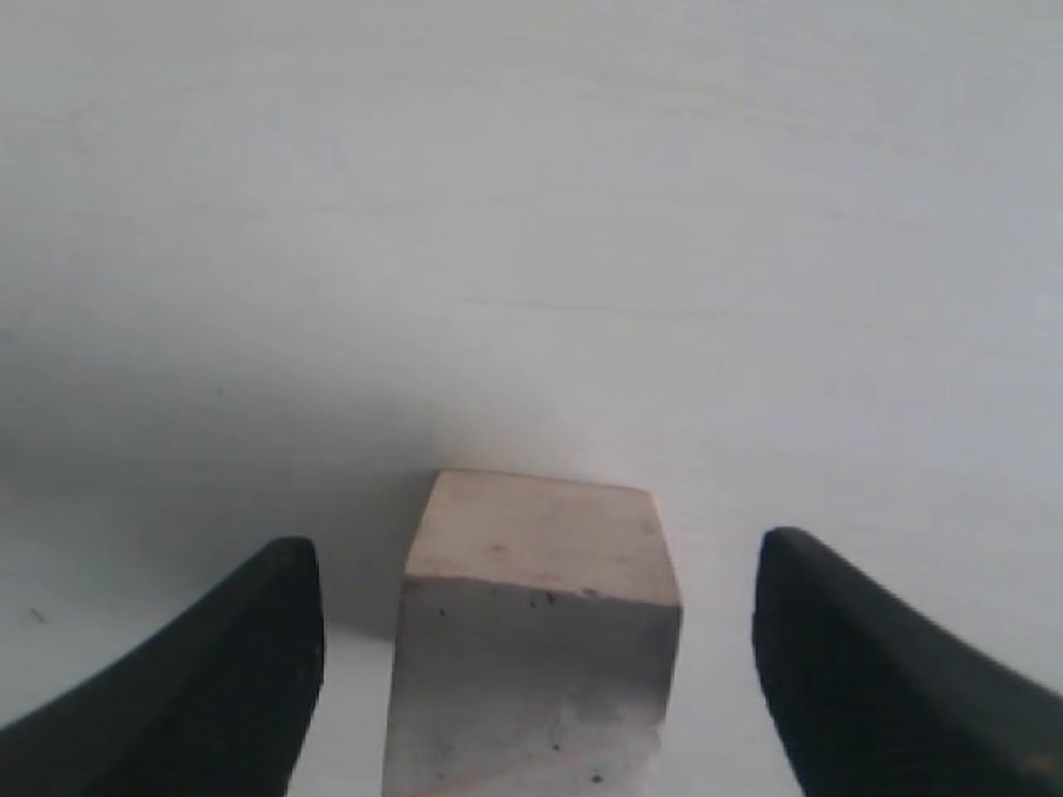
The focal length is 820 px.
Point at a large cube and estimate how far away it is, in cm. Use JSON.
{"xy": [537, 643], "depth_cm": 11.5}
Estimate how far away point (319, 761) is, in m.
0.170
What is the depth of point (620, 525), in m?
0.136
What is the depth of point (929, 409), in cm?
14.7
